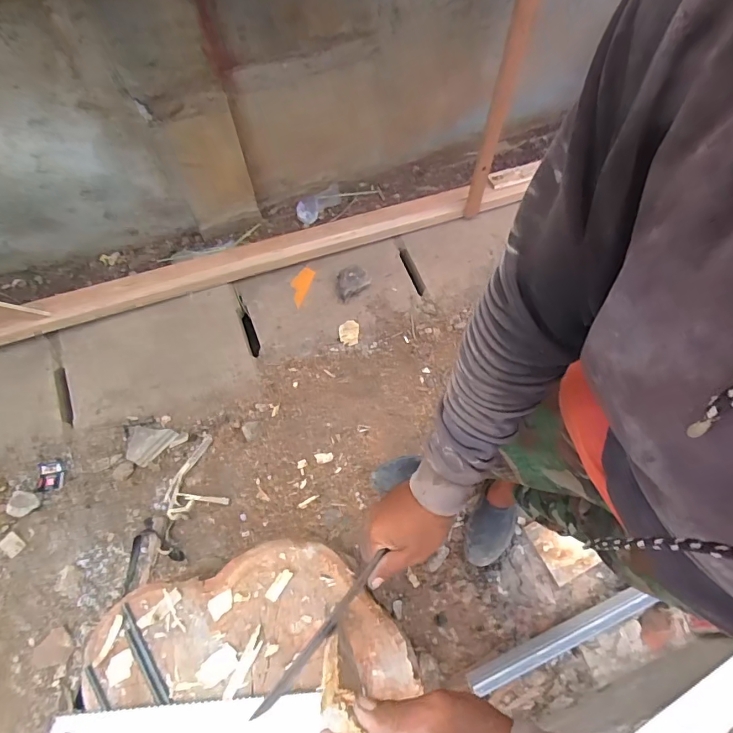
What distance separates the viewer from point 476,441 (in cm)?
46.9

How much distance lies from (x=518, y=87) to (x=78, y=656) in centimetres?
206.0

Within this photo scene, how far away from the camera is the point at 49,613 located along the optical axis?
113.0 centimetres

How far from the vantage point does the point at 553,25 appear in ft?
4.463

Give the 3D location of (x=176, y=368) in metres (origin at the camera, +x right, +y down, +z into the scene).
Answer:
(-0.645, 0.008, 1.508)

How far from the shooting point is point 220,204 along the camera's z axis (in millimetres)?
1561

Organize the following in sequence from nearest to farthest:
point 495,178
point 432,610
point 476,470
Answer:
point 476,470
point 432,610
point 495,178

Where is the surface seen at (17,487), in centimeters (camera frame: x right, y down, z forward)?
(-103.5, 36.0, 132.0)

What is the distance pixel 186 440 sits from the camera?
4.470 ft

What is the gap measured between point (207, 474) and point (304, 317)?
1.945 feet

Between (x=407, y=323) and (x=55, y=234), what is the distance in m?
1.197

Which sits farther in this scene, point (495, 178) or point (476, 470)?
point (495, 178)

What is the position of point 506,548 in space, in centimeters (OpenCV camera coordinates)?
(36.8, 47.8, 116.8)

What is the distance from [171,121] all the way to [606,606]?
1613mm

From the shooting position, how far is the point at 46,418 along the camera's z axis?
1410mm

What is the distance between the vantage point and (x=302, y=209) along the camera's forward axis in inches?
65.47

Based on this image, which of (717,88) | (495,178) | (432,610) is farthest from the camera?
(495,178)

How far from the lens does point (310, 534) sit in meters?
1.229

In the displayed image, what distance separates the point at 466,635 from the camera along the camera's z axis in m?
1.115

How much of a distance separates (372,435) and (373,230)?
0.762m

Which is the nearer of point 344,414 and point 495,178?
point 344,414

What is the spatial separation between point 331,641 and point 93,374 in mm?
1342

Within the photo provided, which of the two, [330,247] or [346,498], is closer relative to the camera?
[346,498]
